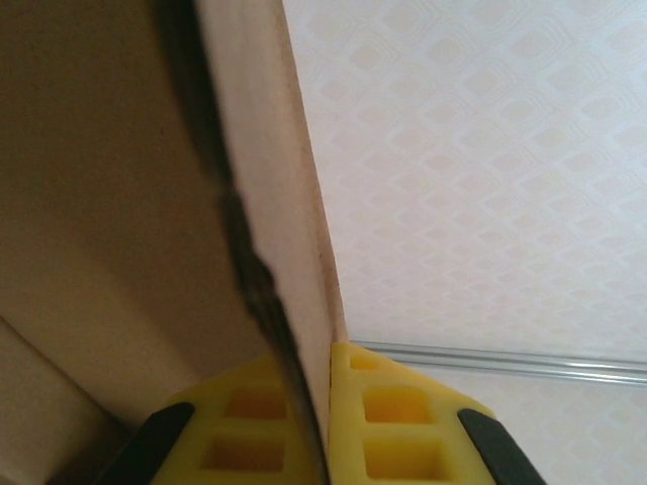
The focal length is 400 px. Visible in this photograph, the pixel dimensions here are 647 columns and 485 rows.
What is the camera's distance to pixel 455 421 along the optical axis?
0.197 feet

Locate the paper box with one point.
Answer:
(122, 202)

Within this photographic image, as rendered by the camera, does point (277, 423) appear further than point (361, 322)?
No

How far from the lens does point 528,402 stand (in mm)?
742

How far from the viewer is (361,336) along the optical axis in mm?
847

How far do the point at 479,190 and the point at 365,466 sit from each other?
0.461m

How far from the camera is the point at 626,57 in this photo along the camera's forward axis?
0.324 meters

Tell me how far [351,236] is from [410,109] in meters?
0.228

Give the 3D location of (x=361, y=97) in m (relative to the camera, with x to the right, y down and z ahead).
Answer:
(0.040, -0.147, 0.405)

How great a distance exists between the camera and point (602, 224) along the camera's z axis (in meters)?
0.469

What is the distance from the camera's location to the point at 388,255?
0.603 metres

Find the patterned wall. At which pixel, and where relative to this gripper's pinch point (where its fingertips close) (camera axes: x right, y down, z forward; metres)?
(485, 152), offset (0.175, -0.125, 0.328)

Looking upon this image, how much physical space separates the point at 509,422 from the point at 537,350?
5.74 inches

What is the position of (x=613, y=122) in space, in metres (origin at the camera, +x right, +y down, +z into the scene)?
(0.274, -0.111, 0.369)

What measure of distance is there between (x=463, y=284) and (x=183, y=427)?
61.7 centimetres

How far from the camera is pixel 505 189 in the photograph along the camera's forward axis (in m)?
0.457

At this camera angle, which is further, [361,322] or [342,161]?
[361,322]

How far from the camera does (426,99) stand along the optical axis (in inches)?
15.38

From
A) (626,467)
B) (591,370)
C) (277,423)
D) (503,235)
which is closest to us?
(277,423)
